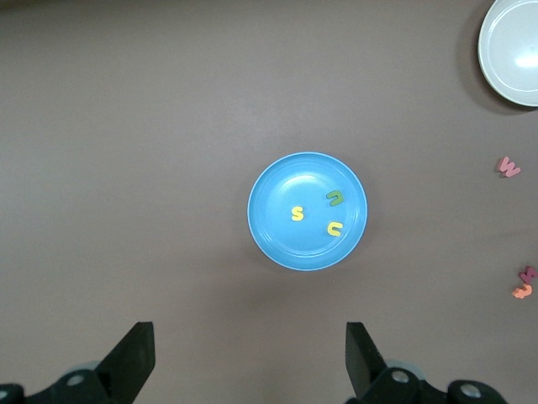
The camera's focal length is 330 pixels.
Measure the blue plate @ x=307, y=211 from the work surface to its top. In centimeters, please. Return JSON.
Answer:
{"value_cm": 2.0}
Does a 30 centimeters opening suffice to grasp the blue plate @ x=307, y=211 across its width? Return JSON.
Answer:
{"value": true}
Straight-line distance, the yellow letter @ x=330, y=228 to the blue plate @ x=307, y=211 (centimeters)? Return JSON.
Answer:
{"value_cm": 4.9}
